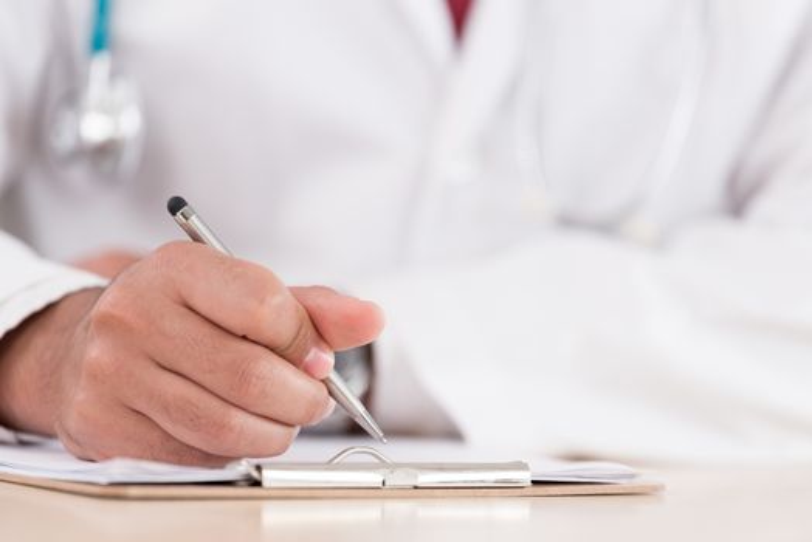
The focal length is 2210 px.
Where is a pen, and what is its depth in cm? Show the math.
Position in the image: (333, 378)
Edges: (169, 198), (383, 440)
Size in the image = sqrt((383 - 169)^2 + (440 - 198)^2) = 323 px
Actual size ≈ 13.1 cm
Distance from the camera = focal length * actual size / size in the image = 2210 * 13.1 / 323 = 89.6 cm
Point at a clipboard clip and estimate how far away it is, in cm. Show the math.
Position in the image: (388, 474)
Edges: (251, 471), (527, 474)
Size in the image = sqrt((527 - 251)^2 + (474 - 471)^2) = 276 px
Actual size ≈ 10.9 cm
Distance from the camera = focal length * actual size / size in the image = 2210 * 10.9 / 276 = 87.3 cm
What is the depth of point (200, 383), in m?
0.898
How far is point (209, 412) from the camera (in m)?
0.891
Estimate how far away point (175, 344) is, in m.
0.894
